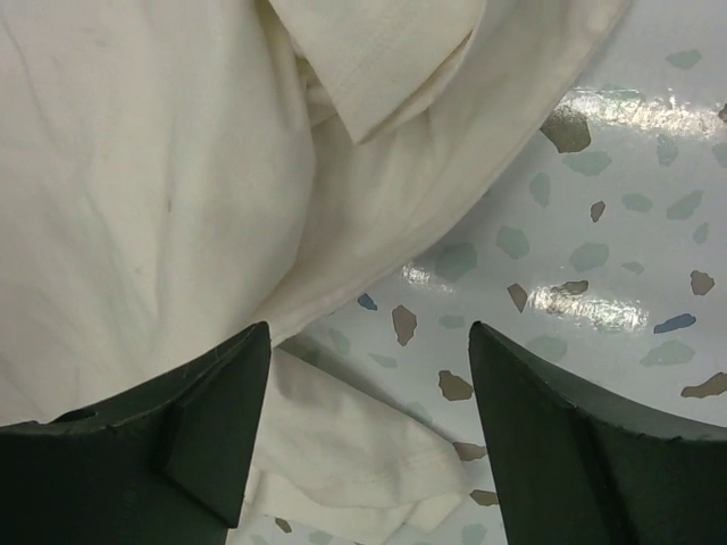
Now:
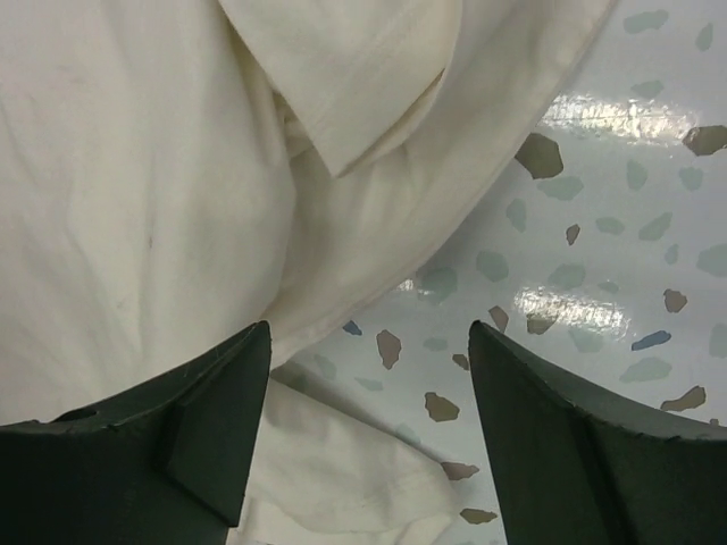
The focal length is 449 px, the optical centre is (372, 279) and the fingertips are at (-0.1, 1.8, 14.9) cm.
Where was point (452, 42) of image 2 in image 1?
[481, 4]
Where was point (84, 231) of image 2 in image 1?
[104, 196]
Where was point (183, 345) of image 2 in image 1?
[200, 309]
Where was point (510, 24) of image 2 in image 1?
out of view
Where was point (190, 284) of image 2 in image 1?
[208, 249]
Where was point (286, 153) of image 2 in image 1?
[308, 120]
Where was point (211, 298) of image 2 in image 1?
[228, 265]
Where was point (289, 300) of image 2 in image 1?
[305, 270]
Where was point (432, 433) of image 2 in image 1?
[444, 412]
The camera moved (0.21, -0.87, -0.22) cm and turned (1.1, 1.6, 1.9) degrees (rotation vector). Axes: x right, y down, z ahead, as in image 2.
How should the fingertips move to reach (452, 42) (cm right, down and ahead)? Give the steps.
Match in image 1: (481, 4)
Lens distortion: small
Without the rotation = (481, 4) rotated by (-1.1, -1.6, -1.9) degrees = (458, 14)
Disparity in y = 14 − 42 = -28 px
Pixels from centre = 14 − 279 = -265 px
Depth = (focal length × move down − pixels from centre × move ahead) / disparity = (449 × (-0.87) − (-265) × (-0.22)) / (-28) = (-390.63 − 58.3) / (-28) = -448.93 / (-28) = 16.0 cm
Right of the camera ≈ 2.9 cm
Down from the camera ≈ -8.6 cm
Offset = (right, down, depth) − fingertips = (2.9, -8.6, 16.0) − (-0.1, 1.8, 14.9) = (3.0, -10.4, 1.1) cm
If I closed now, would that point be between the fingertips? no
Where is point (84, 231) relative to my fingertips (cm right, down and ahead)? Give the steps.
Match in image 1: (104, 196)
Lens distortion: small
Without the rotation = (104, 196) rotated by (-1.1, -1.6, -1.9) degrees = (85, 213)
Disparity in y = 213 − 231 = -18 px
Pixels from centre = 213 − 279 = -66 px
Depth = (focal length × move down − pixels from centre × move ahead) / disparity = (449 × (-0.87) − (-66) × (-0.22)) / (-18) = (-390.63 − 14.52) / (-18) = -405.15 / (-18) = 22.5 cm
Right of the camera ≈ -14.6 cm
Down from the camera ≈ -2.5 cm
Offset = (right, down, depth) − fingertips = (-14.6, -2.5, 22.5) − (-0.1, 1.8, 14.9) = (-14.5, -4.3, 7.6) cm
If I closed now, would that point be between the fingertips? no
